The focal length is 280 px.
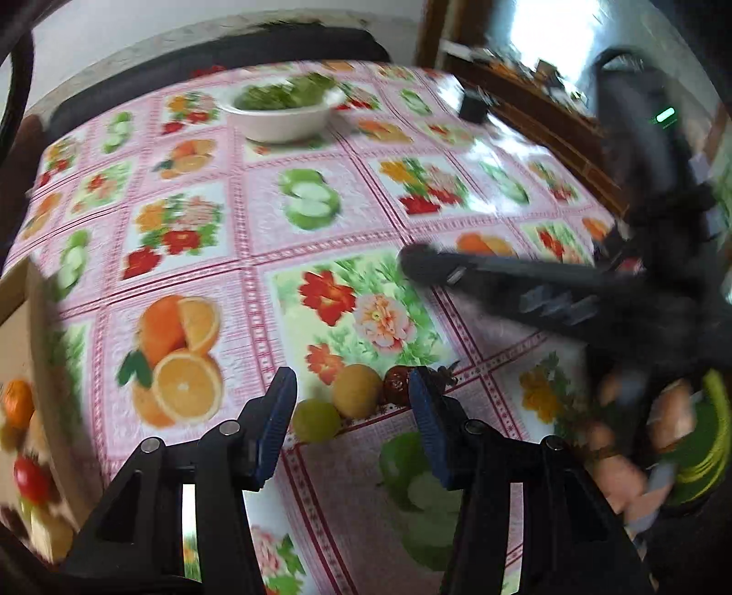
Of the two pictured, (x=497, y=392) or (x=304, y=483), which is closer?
(x=304, y=483)

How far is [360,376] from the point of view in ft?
0.436

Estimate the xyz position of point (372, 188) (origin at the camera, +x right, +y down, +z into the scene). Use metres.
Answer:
(0.019, -0.104, 0.248)

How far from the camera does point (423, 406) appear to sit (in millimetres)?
95

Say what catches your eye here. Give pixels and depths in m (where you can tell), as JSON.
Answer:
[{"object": "yellow-brown round fruit", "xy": [357, 390], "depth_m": 0.128}, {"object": "fruit-print tablecloth", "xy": [293, 256], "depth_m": 0.195}, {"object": "green grape", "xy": [314, 420], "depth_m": 0.123}, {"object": "dark red strawberry", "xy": [397, 386], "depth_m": 0.137}, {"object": "cardboard box", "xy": [32, 321]}]

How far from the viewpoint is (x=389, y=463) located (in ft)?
0.421

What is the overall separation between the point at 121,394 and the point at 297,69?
51.0 centimetres

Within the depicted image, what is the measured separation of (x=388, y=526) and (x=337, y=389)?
0.079 meters

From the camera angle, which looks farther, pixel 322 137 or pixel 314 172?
pixel 322 137

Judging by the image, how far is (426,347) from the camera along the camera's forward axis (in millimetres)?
168

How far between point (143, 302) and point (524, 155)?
528mm

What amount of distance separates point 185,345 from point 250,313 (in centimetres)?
4.7

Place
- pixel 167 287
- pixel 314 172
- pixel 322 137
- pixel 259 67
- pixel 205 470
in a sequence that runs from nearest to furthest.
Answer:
pixel 205 470, pixel 167 287, pixel 314 172, pixel 322 137, pixel 259 67

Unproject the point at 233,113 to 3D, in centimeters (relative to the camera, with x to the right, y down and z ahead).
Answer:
(-12.2, -19.1, 22.3)

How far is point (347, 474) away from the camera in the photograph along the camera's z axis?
0.124m

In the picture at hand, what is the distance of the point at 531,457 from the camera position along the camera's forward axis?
0.205 feet

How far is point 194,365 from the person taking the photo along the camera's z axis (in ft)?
0.474

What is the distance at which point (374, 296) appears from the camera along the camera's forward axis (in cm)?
18.5
